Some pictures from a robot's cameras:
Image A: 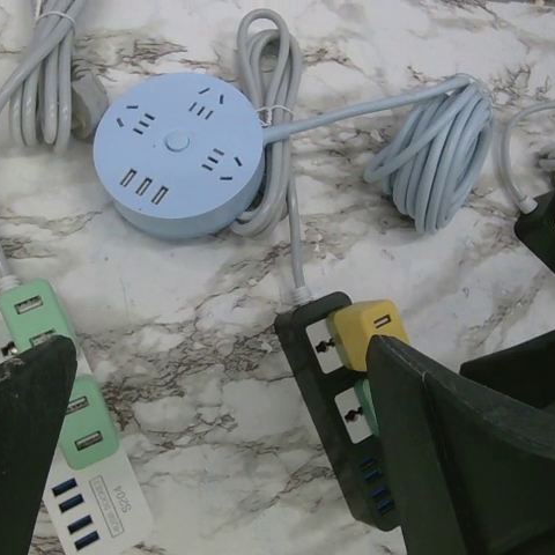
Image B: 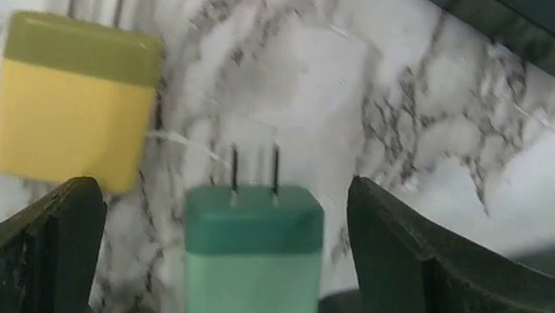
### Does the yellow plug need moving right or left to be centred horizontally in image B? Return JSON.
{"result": "right"}

